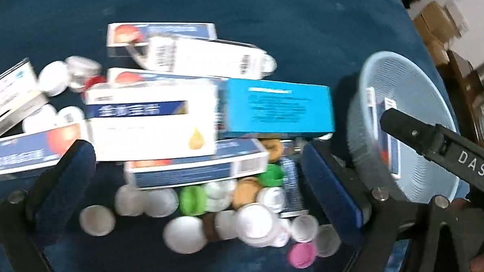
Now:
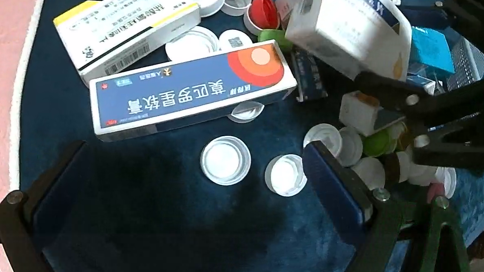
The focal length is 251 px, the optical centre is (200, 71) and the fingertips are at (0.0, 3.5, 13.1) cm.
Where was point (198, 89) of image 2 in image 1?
[29, 154]
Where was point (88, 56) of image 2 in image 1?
out of view
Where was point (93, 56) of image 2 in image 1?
out of view
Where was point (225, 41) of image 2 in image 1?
[61, 117]
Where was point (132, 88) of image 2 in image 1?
out of view
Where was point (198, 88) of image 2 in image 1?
[29, 153]
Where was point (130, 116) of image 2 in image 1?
out of view
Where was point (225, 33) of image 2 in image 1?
[62, 110]
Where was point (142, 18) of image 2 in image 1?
[7, 102]
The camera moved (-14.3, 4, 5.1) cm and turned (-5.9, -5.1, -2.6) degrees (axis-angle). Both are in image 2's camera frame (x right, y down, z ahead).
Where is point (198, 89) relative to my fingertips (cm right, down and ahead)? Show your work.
In image 1: (29, 154)
Lens distortion: too large to triangulate
Depth by eye ≈ 15.0 cm
Right of the camera = (x - centre x) * depth / focal length = (198 - 200) * 15.0 / 251 = -0.1 cm
Down from the camera = (y - centre y) * depth / focal length = (89 - 71) * 15.0 / 251 = 1.1 cm
From the fingertips = (right, down, depth) - fingertips = (-0.1, 1.1, 15.0) - (0.0, 3.5, 13.1) = (-0.1, -2.4, 1.9) cm
Between the fingers? no
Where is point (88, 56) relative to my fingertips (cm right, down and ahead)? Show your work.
In image 1: out of view, so can't triangulate
Depth by eye ≈ 15.6 cm
Right of the camera ≈ -7.5 cm
Down from the camera ≈ -1.0 cm
From the fingertips = (right, down, depth) - fingertips = (-7.5, -1.0, 15.6) - (0.0, 3.5, 13.1) = (-7.5, -4.5, 2.5) cm
Between the fingers? no
